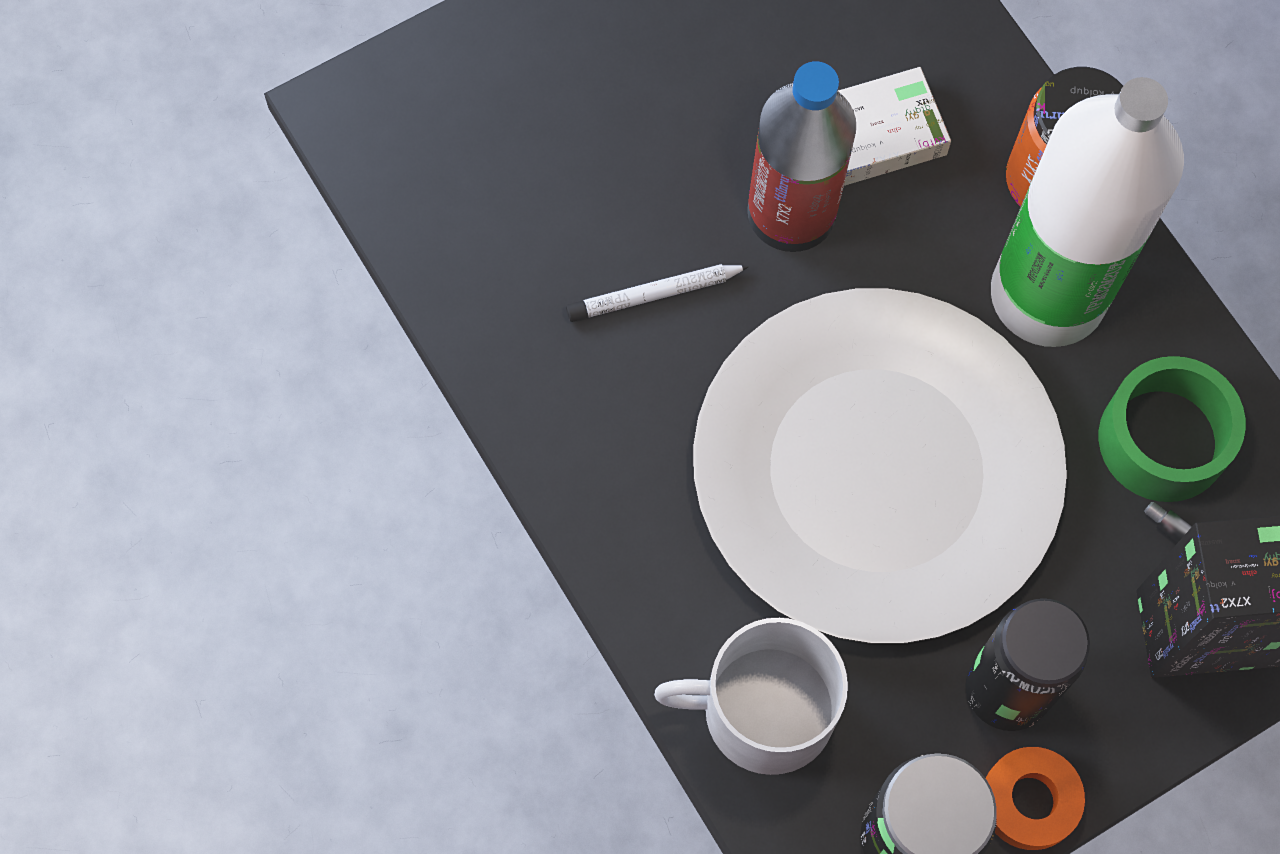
What distance separates the point at (635, 723) from the camera?
8.0 feet
Can you estimate how far the box at (894, 125) is from the marker at (651, 291)?
0.7 feet
please estimate depth for the box at (894, 125)
5.5 feet
